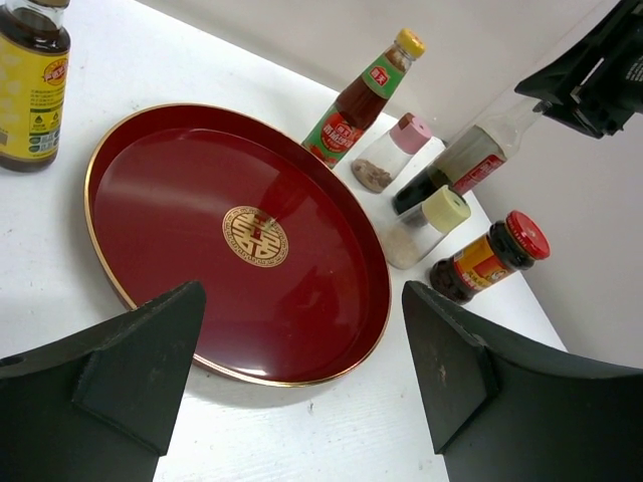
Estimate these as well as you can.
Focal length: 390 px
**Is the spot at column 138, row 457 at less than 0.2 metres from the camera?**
Yes.

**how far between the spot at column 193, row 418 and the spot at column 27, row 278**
0.138 metres.

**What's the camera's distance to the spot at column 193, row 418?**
0.257 metres.

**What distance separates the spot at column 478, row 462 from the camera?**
0.082 metres.

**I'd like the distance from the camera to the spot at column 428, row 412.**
0.119 metres.

